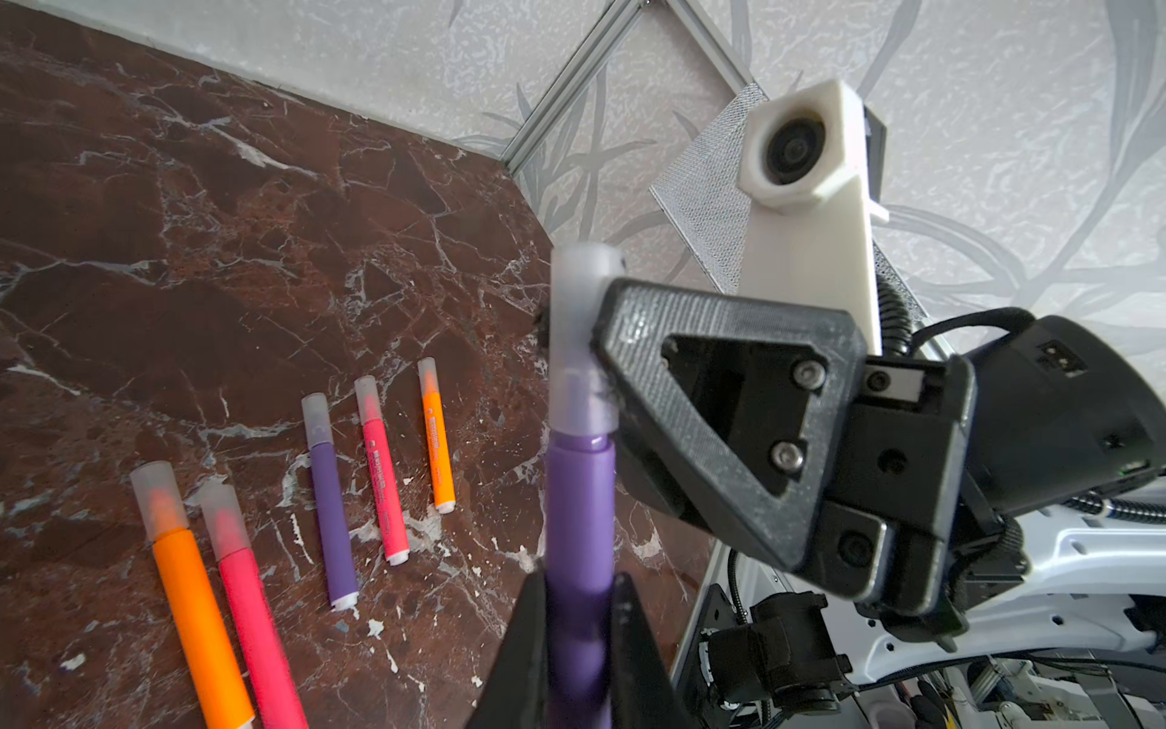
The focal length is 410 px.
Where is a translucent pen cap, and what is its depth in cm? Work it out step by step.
Location: (155, 487)
Edge pixels: (148, 463), (169, 531)
Size in pixels = sqrt((169 - 148)^2 + (531 - 463)^2) = 71 px
Real size ≈ 3.7 cm
Depth = focal length * real size / size in pixels = 410 * 3.7 / 71 = 21.4 cm
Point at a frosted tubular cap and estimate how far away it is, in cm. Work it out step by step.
Location: (585, 264)
Edge pixels: (583, 436), (589, 243)
Size in pixels = sqrt((589 - 583)^2 + (436 - 243)^2) = 193 px
Real size ≈ 3.5 cm
Depth = focal length * real size / size in pixels = 410 * 3.5 / 193 = 7.4 cm
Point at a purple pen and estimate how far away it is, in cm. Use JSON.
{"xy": [585, 416], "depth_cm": 7.8}
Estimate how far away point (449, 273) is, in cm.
49.0
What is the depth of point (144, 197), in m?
0.289
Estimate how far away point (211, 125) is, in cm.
35.7
